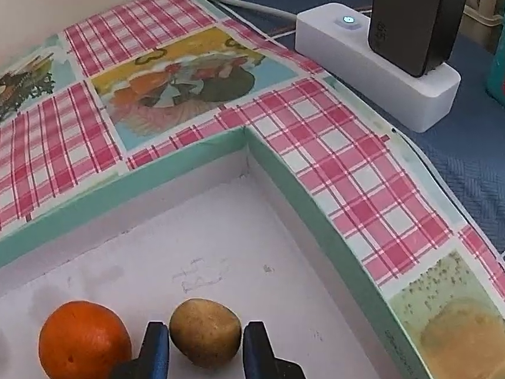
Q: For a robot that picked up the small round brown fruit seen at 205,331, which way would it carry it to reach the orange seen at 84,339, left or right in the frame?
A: Left.
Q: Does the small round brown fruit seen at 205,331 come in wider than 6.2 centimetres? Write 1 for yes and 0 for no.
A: 0
